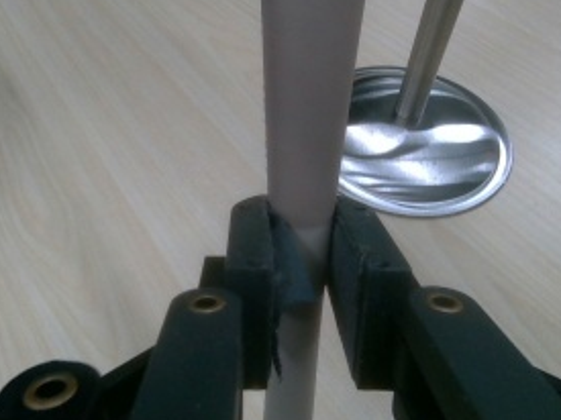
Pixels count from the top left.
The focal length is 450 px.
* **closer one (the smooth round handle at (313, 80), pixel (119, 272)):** The smooth round handle at (313, 80).
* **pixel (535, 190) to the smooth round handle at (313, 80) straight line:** 27 cm.
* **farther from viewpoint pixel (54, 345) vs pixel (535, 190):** Pixel (535, 190).
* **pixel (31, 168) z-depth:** 29 cm.
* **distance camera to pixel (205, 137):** 31 cm.
